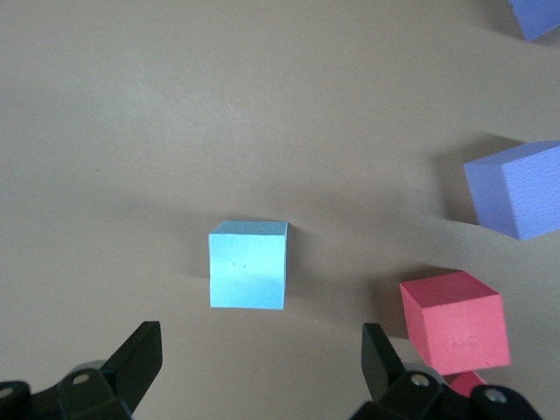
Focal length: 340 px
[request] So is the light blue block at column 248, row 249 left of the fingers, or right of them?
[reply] I'm going with left.
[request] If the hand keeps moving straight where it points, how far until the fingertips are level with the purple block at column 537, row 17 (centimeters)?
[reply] Around 12.2 centimeters forward.
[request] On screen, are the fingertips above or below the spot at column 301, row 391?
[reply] In the photo, the fingertips are above the spot at column 301, row 391.
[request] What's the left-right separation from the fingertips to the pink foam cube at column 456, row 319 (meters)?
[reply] 0.146 meters right.
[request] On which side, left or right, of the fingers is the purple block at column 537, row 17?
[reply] That's right.
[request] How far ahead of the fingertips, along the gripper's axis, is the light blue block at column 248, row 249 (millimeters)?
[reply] 102 millimeters more.
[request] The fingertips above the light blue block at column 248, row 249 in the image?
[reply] No.
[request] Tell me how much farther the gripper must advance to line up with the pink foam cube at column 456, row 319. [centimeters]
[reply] About 9.7 centimeters along the axis.
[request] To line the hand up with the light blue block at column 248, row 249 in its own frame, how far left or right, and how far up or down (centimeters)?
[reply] It's 1.7 centimeters left and 2.5 centimeters up.
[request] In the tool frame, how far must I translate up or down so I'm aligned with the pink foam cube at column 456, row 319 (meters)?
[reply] The gripper should go 0.029 meters down.
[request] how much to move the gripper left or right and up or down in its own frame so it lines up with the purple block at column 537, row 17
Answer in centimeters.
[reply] Shift 21.1 centimeters right and 20.8 centimeters up.
